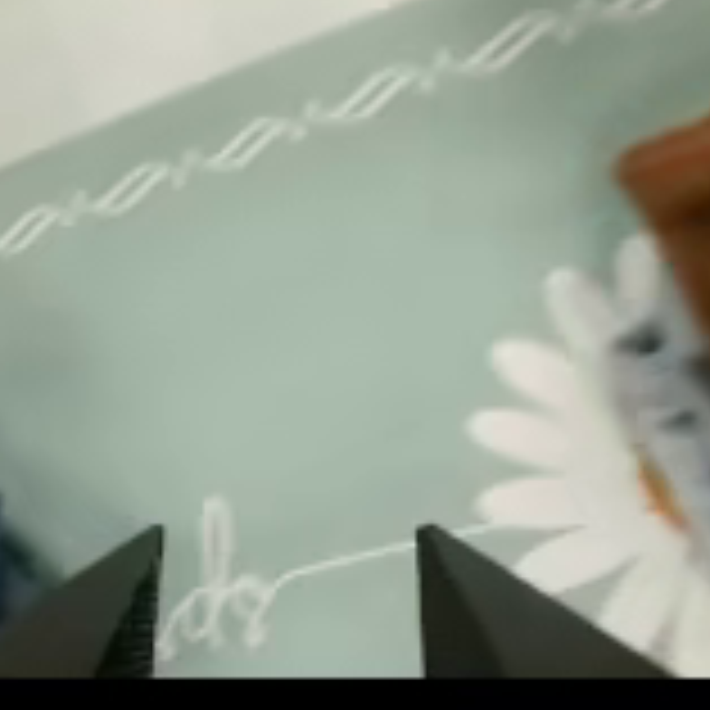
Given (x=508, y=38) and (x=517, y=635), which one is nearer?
(x=517, y=635)

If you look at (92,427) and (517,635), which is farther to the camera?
(92,427)

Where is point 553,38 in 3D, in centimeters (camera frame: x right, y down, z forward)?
(4.8, -7.6, 25.3)

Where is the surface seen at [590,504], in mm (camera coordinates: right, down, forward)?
(60, 38, 269)

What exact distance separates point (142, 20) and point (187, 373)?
9.8 centimetres

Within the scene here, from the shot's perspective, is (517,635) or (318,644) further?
(318,644)

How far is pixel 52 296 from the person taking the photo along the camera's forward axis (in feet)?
0.978

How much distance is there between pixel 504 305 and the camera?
265 mm

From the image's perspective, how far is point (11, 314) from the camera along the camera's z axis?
30.2 centimetres

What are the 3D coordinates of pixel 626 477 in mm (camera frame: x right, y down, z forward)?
(68, 31, 265)

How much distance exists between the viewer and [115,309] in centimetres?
29.5

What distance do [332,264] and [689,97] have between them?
0.096m

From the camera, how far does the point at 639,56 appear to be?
0.818 ft

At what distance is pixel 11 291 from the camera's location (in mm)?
301

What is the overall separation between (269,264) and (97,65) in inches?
2.86

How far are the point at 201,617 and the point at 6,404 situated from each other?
87 millimetres

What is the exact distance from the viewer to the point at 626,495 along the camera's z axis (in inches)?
10.50

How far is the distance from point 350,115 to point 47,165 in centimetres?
8.9

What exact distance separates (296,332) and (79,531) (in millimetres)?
94

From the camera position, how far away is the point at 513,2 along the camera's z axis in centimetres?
25.4

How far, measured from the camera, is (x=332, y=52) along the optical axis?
0.874 feet
